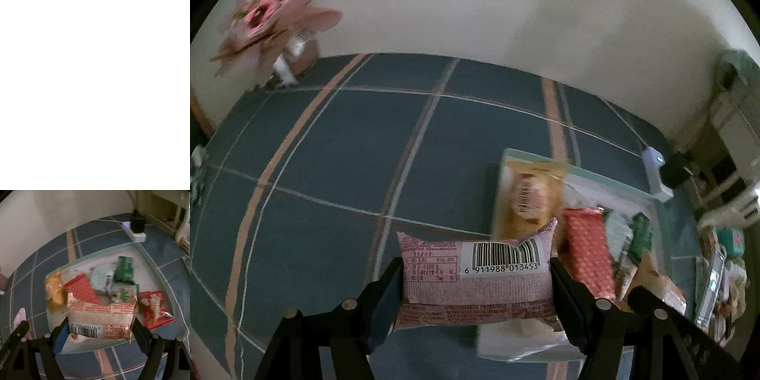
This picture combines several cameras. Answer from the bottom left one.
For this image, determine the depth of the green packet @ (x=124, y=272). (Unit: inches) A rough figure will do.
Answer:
Roughly 8 in from the viewpoint.
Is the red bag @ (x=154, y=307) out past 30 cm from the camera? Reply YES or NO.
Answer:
NO
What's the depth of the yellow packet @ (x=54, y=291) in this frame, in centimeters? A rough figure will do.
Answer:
It's roughly 20 cm from the lens.
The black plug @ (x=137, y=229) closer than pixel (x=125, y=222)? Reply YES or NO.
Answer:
YES
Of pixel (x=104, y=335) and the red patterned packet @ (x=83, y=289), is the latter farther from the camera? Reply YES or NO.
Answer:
YES
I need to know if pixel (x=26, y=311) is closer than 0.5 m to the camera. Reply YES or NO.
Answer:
YES
